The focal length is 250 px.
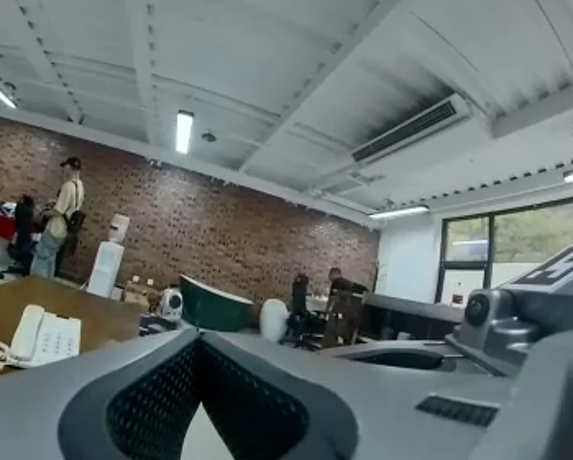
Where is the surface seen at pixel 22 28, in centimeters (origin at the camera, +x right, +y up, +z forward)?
(-243.1, 201.0, 100.1)

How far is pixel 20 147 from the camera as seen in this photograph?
2336 mm

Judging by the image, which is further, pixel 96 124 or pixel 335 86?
pixel 96 124

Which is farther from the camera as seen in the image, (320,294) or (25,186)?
(320,294)

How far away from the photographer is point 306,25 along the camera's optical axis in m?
1.490

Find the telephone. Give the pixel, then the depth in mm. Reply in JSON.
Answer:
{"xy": [43, 337], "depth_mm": 357}

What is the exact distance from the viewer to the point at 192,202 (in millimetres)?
3678

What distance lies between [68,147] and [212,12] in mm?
3314

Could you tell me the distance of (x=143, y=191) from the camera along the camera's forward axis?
10.918 feet

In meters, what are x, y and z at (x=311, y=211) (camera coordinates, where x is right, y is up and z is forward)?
(0.453, 0.339, 4.634)

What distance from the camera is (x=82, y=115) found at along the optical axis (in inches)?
112.06

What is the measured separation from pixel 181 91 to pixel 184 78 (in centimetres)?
23.1

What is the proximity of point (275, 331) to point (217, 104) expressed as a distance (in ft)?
10.350

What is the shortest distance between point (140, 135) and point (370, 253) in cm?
484.5

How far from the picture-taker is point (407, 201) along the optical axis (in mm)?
4594

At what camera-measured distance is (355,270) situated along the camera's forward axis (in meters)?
4.984

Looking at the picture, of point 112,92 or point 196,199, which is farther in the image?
point 196,199

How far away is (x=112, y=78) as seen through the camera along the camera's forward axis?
2.050 metres
